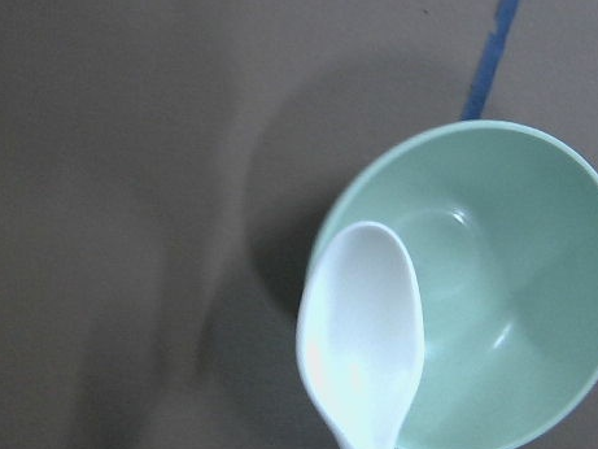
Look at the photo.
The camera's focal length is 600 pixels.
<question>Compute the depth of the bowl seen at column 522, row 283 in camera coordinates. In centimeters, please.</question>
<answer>27.5</answer>
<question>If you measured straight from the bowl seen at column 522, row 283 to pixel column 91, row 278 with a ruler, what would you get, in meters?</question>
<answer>0.192</answer>
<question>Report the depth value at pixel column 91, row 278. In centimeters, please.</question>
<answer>26.2</answer>
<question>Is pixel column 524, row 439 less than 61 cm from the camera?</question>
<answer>Yes.</answer>
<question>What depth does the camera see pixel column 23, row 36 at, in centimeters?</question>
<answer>24.5</answer>
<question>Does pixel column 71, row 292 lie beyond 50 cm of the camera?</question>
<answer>No.</answer>
